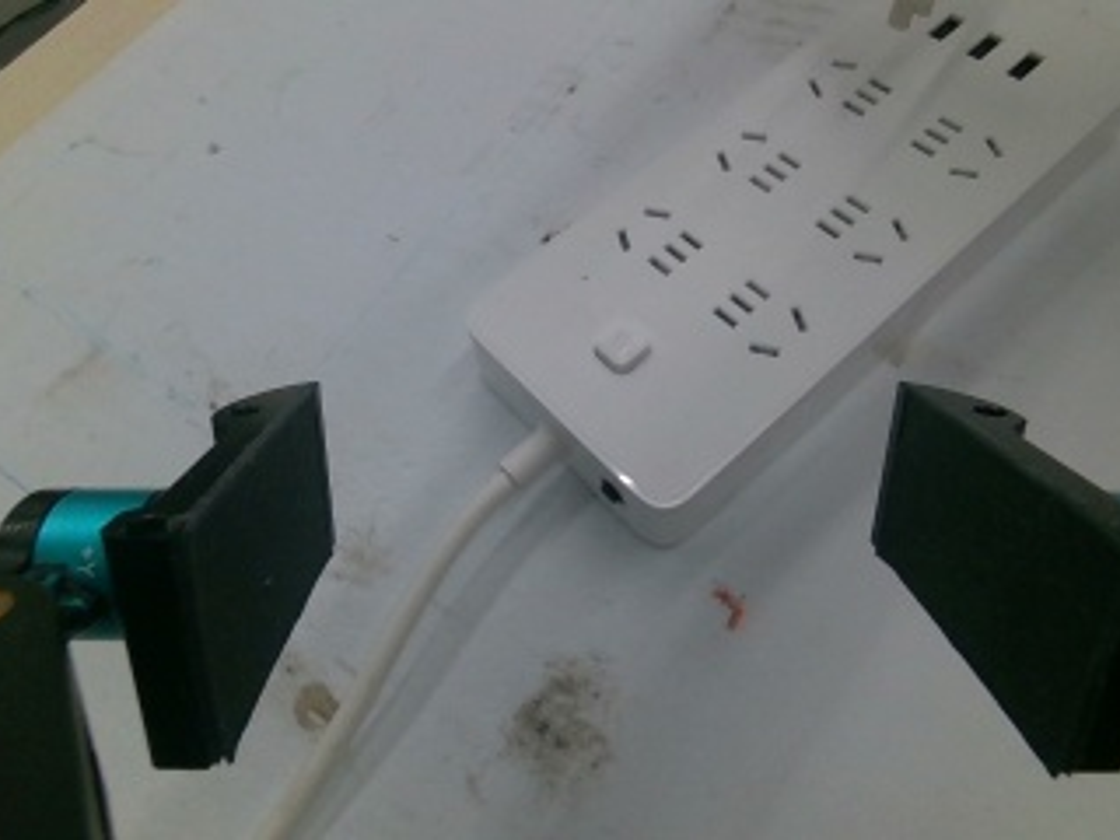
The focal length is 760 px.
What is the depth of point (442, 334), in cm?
25.5
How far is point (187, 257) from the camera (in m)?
0.29
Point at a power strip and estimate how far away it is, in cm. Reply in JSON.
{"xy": [810, 246], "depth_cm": 21.5}
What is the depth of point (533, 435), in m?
0.21
